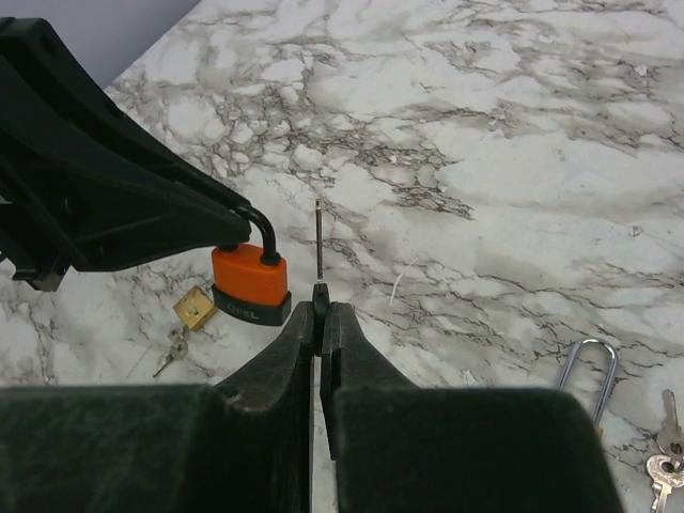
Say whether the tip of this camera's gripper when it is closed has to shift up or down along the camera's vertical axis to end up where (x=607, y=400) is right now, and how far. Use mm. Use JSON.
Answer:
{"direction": "down", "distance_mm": 58}

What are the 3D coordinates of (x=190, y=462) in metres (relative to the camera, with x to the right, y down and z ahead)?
(-0.011, 0.015, 0.030)

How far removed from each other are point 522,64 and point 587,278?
0.697 ft

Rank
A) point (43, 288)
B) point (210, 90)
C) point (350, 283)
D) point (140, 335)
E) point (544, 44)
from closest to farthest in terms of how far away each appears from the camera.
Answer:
point (43, 288)
point (350, 283)
point (140, 335)
point (544, 44)
point (210, 90)

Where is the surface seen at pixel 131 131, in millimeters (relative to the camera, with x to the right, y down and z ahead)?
(-99, -59, 194)

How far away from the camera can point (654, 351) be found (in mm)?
233

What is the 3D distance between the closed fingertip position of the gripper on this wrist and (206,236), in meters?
0.10

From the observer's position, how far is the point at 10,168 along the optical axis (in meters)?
0.16

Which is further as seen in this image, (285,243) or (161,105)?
(161,105)

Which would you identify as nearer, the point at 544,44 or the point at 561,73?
the point at 561,73

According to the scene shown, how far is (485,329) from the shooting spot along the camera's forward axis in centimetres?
26.7

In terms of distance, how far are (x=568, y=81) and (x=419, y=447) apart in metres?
0.39

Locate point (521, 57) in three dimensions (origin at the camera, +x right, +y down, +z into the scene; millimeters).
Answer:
(159, -180, 374)

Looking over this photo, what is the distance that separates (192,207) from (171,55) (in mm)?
480

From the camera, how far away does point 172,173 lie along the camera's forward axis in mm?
202

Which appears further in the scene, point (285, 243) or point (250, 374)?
point (285, 243)

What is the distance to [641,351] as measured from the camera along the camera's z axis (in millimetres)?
235

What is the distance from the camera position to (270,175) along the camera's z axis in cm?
39.4

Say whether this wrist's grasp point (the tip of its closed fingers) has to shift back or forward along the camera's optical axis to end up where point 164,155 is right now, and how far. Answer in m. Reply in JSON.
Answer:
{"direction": "forward", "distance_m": 0.051}

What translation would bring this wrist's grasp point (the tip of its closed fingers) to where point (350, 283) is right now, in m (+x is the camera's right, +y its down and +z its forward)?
(0.011, 0.000, 0.163)

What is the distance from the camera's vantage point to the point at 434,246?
0.31 meters

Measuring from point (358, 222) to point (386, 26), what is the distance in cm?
25.7

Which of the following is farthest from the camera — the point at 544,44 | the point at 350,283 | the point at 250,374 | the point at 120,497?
the point at 544,44

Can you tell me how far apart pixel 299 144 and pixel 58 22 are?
406 millimetres

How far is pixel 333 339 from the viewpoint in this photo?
107mm

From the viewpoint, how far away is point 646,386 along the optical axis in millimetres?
226

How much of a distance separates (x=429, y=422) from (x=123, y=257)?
21.6 cm
